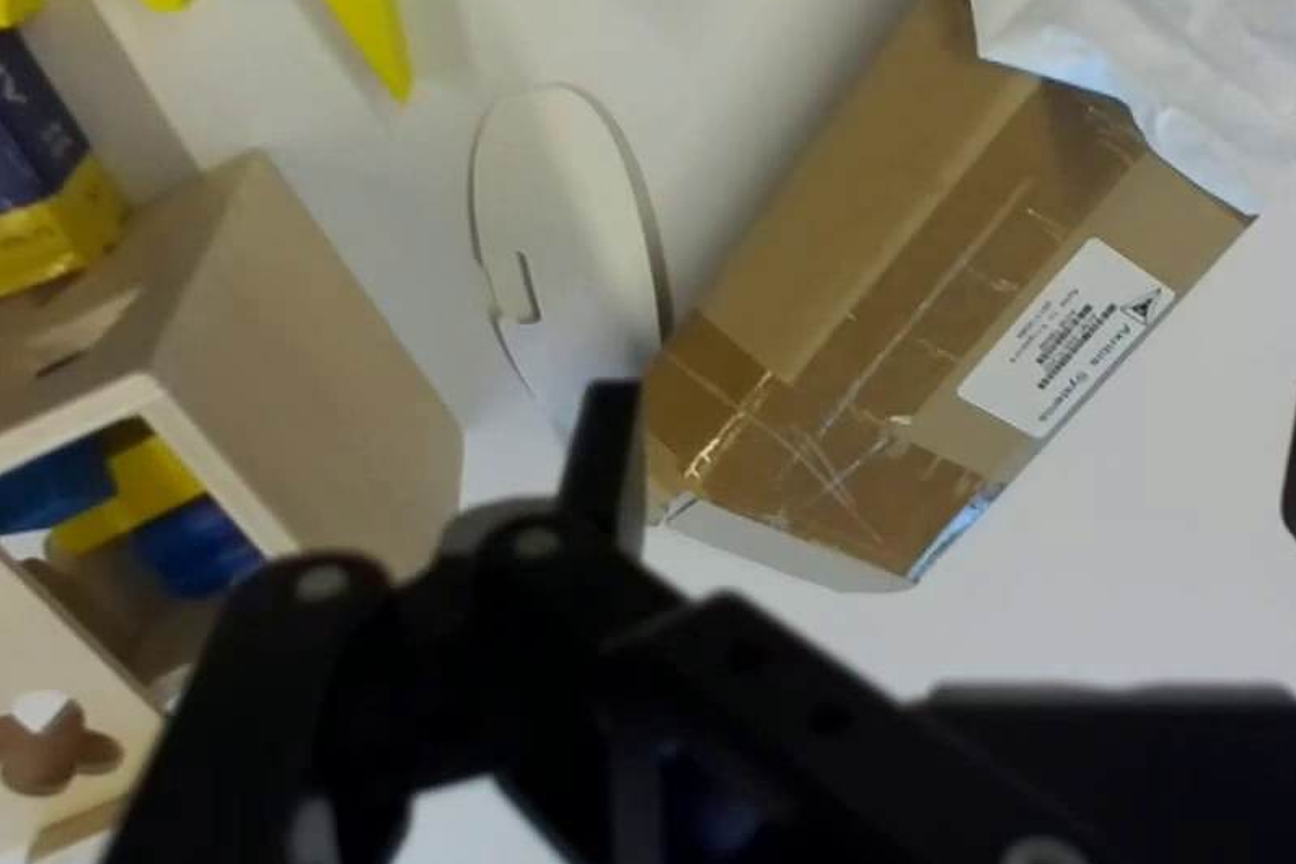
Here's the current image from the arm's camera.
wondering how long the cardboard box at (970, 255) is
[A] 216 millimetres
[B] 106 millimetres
[A]
